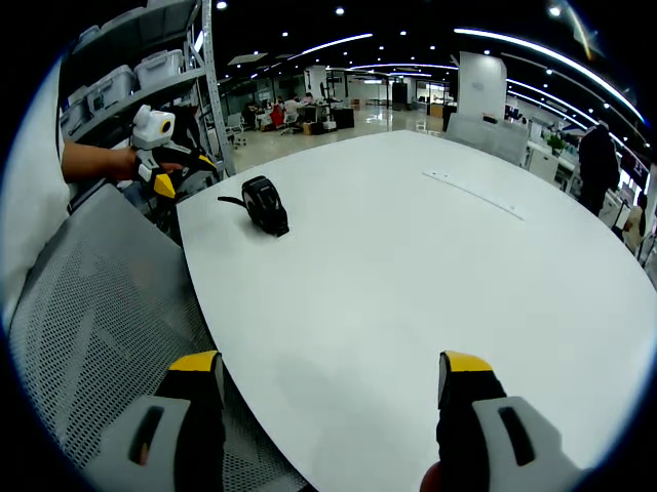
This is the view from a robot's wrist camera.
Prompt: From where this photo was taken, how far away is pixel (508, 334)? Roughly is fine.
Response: 0.18m

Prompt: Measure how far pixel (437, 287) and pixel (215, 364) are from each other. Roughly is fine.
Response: 0.25m

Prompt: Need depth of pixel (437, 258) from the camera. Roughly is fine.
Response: 0.28m

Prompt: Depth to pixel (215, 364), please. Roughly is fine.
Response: 0.09m

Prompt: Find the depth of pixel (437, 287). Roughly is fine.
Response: 0.25m

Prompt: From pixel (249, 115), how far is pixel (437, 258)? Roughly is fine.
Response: 6.47m

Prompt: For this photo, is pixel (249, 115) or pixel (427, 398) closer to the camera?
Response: Pixel (427, 398)

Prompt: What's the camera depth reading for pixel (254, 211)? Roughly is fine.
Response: 0.34m

